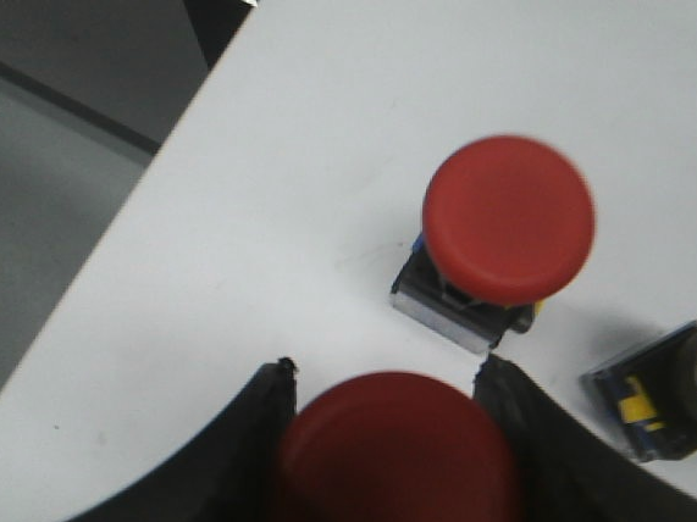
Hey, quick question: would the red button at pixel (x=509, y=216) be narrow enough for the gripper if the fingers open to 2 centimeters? No.
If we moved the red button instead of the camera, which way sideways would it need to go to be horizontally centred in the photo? Left.
